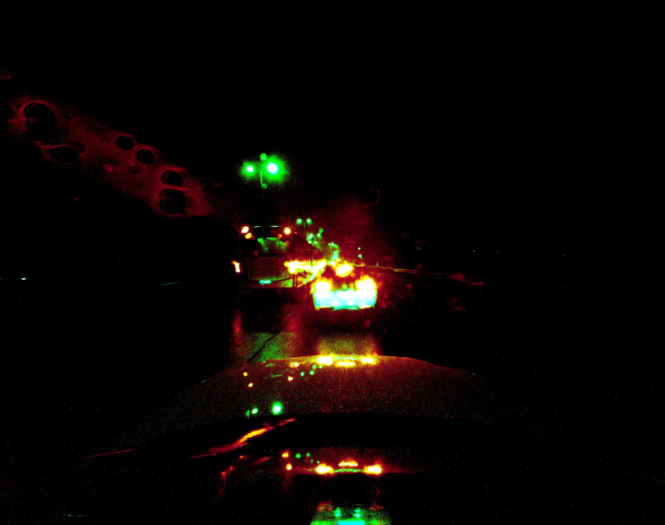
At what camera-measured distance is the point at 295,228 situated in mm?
10865

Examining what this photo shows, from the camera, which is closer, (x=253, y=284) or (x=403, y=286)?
(x=253, y=284)

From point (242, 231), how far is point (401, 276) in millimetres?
15840

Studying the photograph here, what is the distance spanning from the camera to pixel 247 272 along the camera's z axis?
1062cm

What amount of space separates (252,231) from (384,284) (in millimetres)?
9491

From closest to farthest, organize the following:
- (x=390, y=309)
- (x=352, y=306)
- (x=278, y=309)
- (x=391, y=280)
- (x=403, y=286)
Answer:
(x=352, y=306), (x=390, y=309), (x=278, y=309), (x=403, y=286), (x=391, y=280)

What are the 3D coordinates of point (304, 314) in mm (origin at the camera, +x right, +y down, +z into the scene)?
(-966, 1559, 7307)

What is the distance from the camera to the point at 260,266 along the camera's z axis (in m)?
10.6

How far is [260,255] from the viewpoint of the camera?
10.6 m

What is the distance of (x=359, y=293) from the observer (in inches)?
250

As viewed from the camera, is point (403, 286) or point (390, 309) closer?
point (390, 309)

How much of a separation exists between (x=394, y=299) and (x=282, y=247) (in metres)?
5.16

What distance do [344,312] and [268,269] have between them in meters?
5.07

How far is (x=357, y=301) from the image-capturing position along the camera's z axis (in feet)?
20.6

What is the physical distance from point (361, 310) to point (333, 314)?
0.70 meters

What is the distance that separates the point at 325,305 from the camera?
20.7 ft

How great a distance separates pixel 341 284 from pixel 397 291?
6690mm

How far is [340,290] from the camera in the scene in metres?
6.33

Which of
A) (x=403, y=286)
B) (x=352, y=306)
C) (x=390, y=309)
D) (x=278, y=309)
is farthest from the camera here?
(x=403, y=286)

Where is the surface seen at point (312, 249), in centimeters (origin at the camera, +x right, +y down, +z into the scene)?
(-186, -89, 1873)

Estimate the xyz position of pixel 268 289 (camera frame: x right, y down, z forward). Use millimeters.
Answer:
(-2939, 1201, 10675)

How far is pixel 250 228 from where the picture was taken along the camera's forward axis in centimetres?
1073
